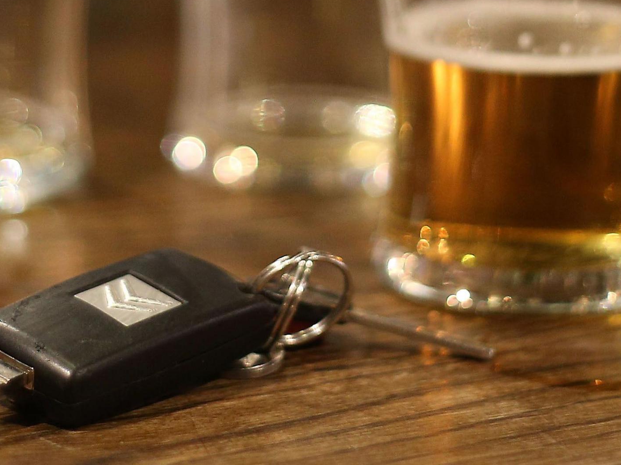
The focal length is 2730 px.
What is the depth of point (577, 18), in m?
0.52
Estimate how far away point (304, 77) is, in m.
0.66
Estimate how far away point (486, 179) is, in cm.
52.2
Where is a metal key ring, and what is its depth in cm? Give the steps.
Location: (291, 310)
Edges: (249, 378), (328, 254)
Size in pixels = √((328 - 249)² + (378 - 254)²) = 147 px
True size ≈ 2.7 cm
Distance = focal length × true size / size in pixels = 2730 × 2.7 / 147 = 50.1 cm
